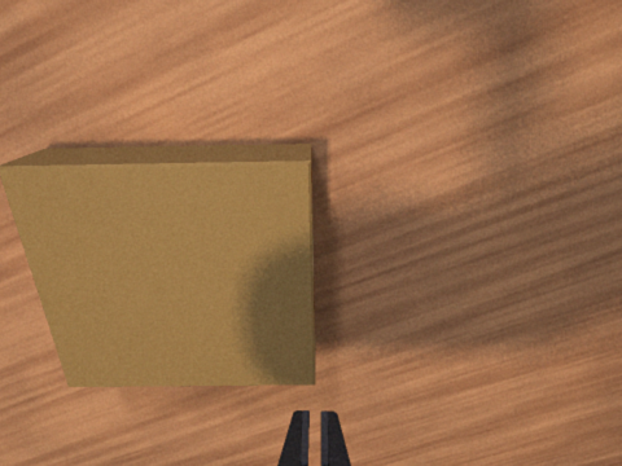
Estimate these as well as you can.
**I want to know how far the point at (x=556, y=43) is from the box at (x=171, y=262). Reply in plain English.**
The estimated distance from the box at (x=171, y=262) to the point at (x=556, y=43) is 13.4 centimeters.

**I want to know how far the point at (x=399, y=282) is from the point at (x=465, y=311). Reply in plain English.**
The estimated distance from the point at (x=465, y=311) to the point at (x=399, y=282) is 3.0 centimeters.

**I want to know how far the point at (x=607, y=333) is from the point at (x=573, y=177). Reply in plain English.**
The estimated distance from the point at (x=573, y=177) to the point at (x=607, y=333) is 7.1 centimeters.

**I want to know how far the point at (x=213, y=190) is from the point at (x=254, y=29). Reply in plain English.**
The estimated distance from the point at (x=254, y=29) to the point at (x=213, y=190) is 5.0 centimeters.

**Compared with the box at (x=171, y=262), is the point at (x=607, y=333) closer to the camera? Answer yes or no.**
No

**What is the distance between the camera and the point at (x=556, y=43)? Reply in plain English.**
The point at (x=556, y=43) has a depth from the camera of 12.7 centimeters.

